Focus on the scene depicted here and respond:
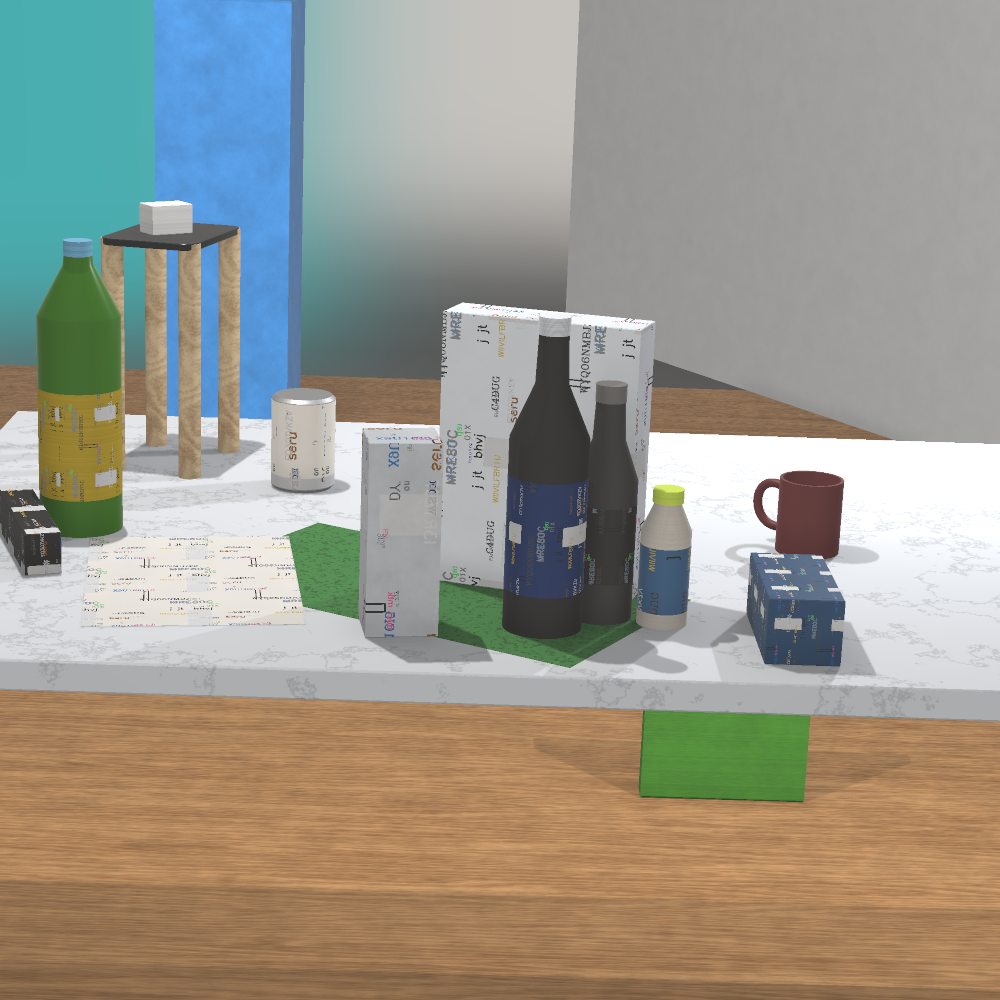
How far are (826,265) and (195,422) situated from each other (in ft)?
13.351

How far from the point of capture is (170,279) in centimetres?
442.4

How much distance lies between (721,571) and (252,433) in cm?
76.9

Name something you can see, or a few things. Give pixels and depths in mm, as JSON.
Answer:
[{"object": "bottle", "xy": [547, 498], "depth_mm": 2017}]

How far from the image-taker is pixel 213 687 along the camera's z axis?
1.954 metres

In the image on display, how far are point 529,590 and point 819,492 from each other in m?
0.429

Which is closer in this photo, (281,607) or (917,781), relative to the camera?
(281,607)

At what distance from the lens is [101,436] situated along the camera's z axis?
2301mm

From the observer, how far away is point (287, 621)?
2075 millimetres

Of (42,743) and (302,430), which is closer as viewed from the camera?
(302,430)

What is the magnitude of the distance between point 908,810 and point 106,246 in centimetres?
175.9

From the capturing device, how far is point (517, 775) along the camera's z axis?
12.098ft

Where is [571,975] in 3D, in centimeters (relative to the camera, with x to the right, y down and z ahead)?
(9.8, 65.3, 300.2)

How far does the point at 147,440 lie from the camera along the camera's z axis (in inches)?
106.98

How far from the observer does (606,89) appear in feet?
23.813

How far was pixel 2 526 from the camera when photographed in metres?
2.314

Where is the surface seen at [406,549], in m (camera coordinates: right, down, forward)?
(-0.087, 0.046, 2.021)

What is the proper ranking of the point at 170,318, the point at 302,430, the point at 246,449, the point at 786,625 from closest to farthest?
the point at 786,625 < the point at 302,430 < the point at 246,449 < the point at 170,318
